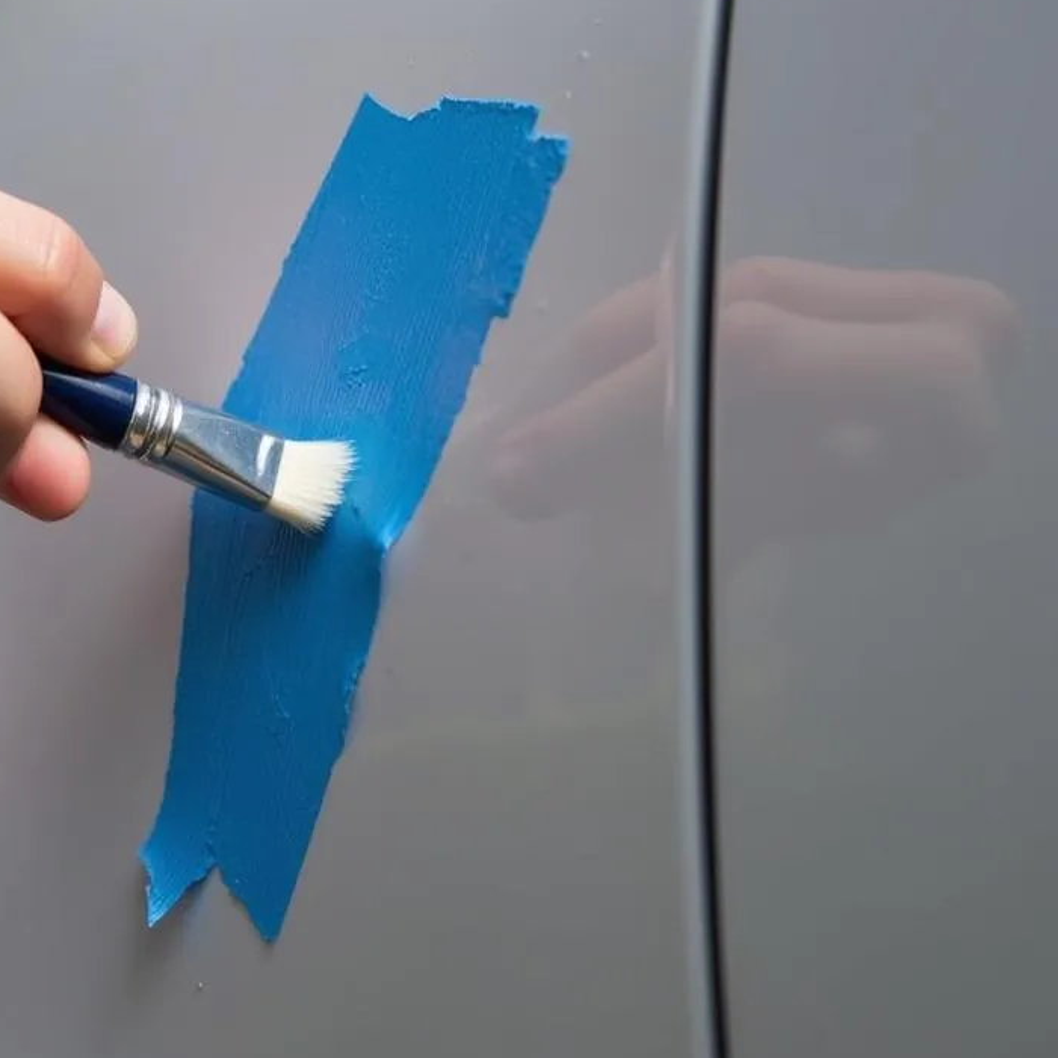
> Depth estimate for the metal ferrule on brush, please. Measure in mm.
Approximately 447 mm.
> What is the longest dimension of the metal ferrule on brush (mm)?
Approximately 28 mm.
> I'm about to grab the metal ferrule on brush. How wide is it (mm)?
Approximately 14 mm.
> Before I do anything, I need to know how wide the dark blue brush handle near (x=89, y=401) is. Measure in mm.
Approximately 12 mm.
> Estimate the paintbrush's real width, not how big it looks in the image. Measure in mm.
Approximately 14 mm.
